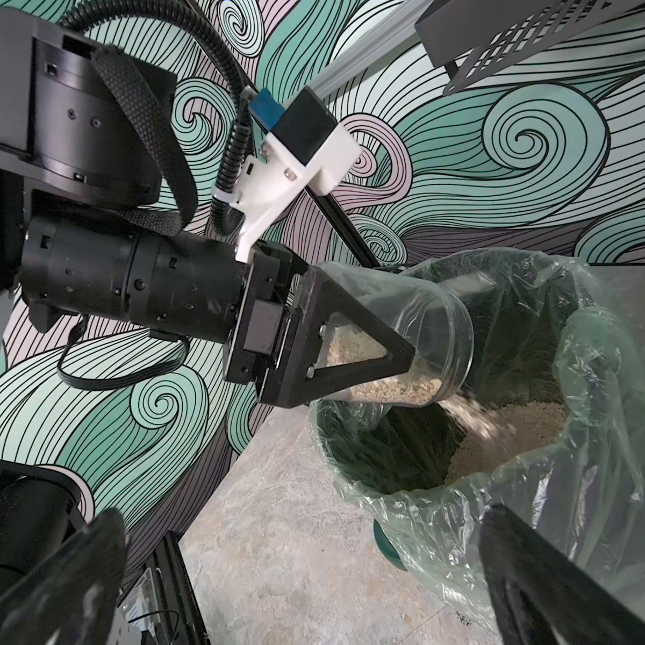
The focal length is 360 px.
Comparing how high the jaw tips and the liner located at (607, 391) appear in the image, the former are lower.
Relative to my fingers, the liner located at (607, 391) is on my right.
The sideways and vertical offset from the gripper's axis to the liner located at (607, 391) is 0.150 m to the right and 0.020 m down.
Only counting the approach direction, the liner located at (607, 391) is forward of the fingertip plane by 0.081 m.
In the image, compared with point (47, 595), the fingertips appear higher.
